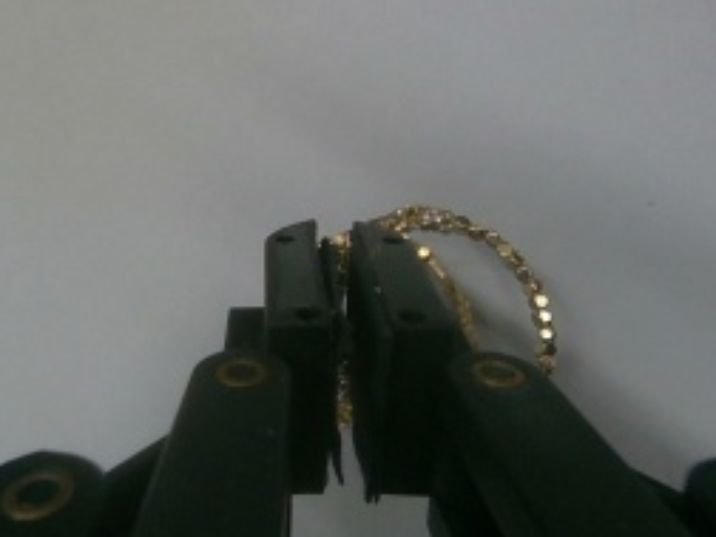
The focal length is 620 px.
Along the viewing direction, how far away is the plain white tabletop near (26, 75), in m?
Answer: About 0.168 m.
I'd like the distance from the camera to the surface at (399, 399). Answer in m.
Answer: About 0.078 m.
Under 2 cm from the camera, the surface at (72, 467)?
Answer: No.
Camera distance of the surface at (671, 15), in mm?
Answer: About 161 mm.
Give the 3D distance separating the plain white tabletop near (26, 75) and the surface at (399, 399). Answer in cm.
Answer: About 15.4 cm.
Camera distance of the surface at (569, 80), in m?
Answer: About 0.156 m.
